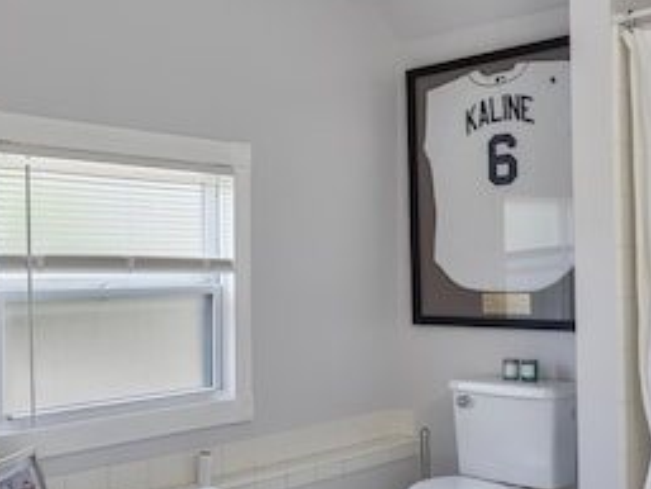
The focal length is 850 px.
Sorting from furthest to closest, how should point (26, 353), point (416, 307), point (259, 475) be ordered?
point (416, 307) → point (259, 475) → point (26, 353)

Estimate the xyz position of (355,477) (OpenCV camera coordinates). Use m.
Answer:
(0.12, 0.92, 3.34)

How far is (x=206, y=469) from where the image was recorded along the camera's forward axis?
9.26 ft

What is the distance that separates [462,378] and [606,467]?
91 cm

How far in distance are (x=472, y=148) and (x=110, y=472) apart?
1871 millimetres

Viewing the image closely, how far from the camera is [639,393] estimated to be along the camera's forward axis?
2.63 m

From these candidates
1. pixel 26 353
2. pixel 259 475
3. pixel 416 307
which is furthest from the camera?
pixel 416 307

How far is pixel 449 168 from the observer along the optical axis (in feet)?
11.6

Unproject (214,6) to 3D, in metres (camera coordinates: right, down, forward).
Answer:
(-0.40, -0.84, 3.01)

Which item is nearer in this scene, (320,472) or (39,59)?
(39,59)

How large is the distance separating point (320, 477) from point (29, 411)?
46.3 inches

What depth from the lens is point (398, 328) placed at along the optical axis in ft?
12.2

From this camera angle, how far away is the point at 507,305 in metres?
3.34

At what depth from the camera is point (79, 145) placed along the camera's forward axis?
2578mm

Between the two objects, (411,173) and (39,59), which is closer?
(39,59)

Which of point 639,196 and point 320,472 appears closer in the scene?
point 639,196

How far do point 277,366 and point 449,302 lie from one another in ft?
2.59

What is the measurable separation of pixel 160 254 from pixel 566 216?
1.49 m

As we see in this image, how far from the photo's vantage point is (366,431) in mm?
3554

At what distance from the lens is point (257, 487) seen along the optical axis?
294 cm

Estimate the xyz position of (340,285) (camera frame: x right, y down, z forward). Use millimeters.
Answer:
(58, 168, 3491)

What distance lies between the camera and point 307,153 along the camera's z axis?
3.37 metres

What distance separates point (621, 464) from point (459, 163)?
1387mm
